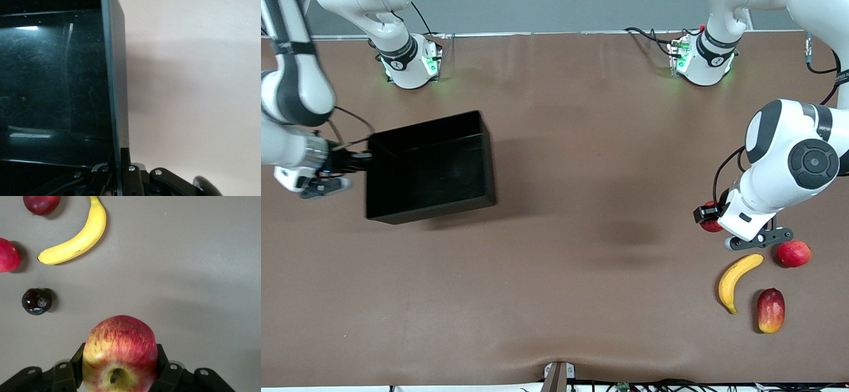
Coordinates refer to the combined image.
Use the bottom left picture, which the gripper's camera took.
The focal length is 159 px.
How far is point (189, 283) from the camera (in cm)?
37.2
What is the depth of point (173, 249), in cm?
35.7
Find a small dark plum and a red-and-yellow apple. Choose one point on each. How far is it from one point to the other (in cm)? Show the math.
Small dark plum: at (36, 300), depth ≈ 34.5 cm
Red-and-yellow apple: at (120, 357), depth ≈ 11.7 cm
Gap in the image plane ≈ 20.3 cm
Depth gap = 34.5 − 11.7 = 22.8 cm
Distance = √(gap in the image plane² + depth gap²) = √(20.3² + 22.8²) = 30.5 cm
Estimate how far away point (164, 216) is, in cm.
34.3
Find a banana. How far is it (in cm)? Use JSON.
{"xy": [77, 237], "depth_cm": 32.7}
